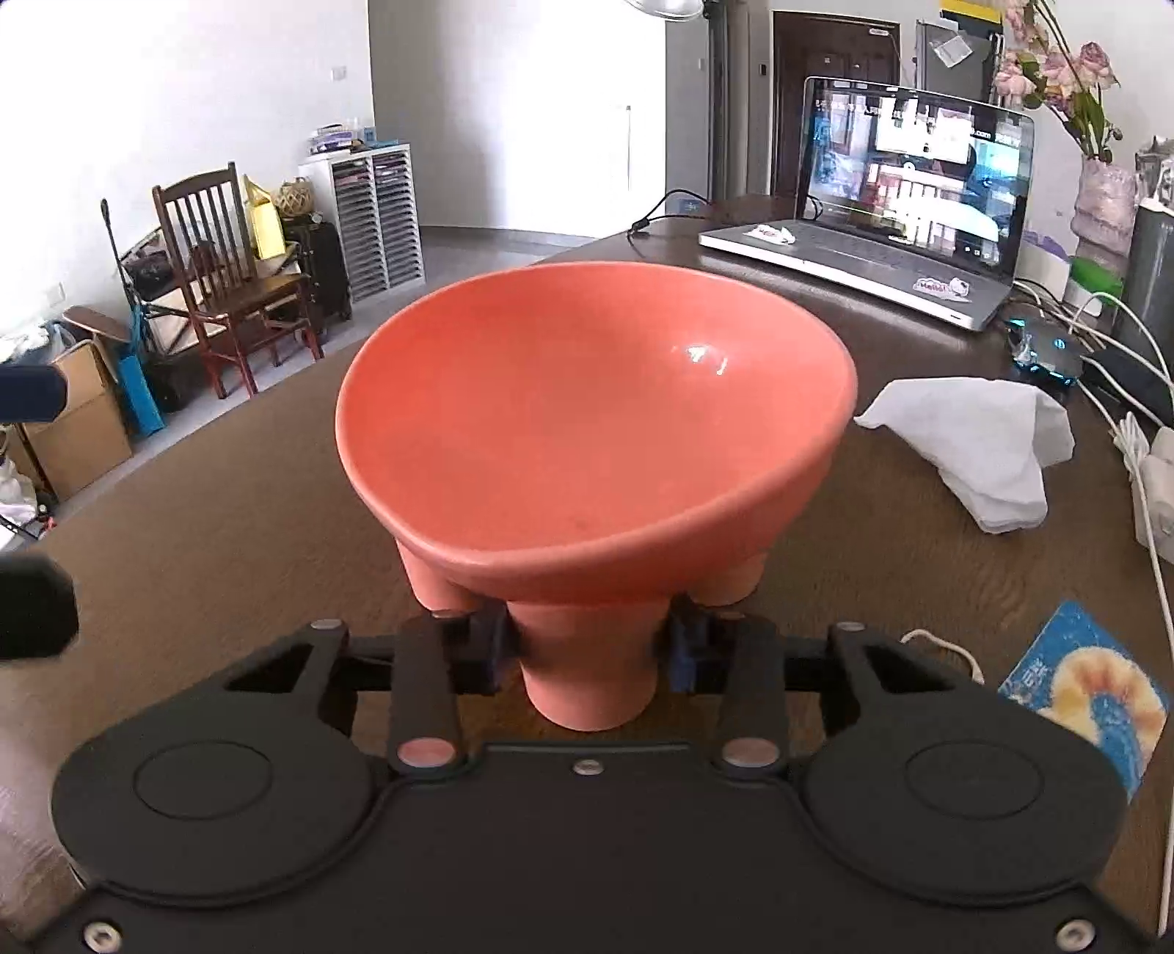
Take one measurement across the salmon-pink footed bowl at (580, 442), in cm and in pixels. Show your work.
True size ≈ 13.7 cm
Edge pixels: (435, 292), (755, 585)
Size in the image = √((755 - 435)² + (585 - 292)²) = 434 px
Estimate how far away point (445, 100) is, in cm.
314.3
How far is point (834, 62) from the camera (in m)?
3.402
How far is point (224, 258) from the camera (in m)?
1.756
